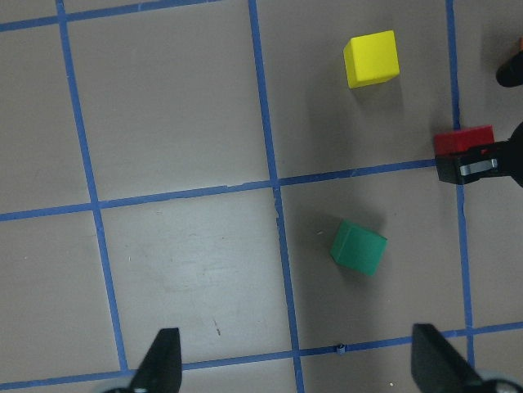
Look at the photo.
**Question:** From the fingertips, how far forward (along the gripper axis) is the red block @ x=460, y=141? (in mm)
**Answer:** 293 mm forward.

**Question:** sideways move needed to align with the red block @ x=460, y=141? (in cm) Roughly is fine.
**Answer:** It comes to 21 cm right.

